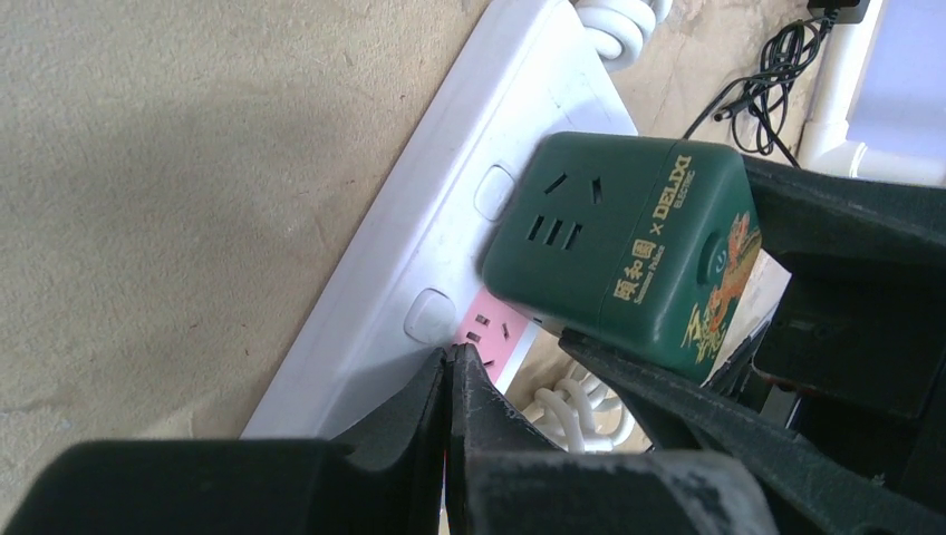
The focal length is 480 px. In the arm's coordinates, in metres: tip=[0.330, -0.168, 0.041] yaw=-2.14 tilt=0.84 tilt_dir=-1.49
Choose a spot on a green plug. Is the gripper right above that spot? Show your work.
Green plug: at (621, 253)
Where the gripper would land: (450, 347)
Gap right in the picture: about 0.018 m
Gap up in the picture: about 0.039 m
Picture right, in the arm's axes = (cos(yaw), sin(yaw)) = (cos(-2.14), sin(-2.14)) = (-0.539, -0.842)
Picture up, in the arm's axes = (-sin(yaw), cos(yaw)) = (0.842, -0.539)
Move = gap right * picture right + gap up * picture up = 0.018 * (-0.539, -0.842) + 0.039 * (0.842, -0.539) = (0.023, -0.036) m
Goal = tip + move = (0.330, -0.168) + (0.023, -0.036) = (0.353, -0.204) m
Distance to move = sqrt(0.023^2 + (-0.036)^2) = 0.043 m
Lined up (within 0.02 m)? 0.043 >= 0.02, so no
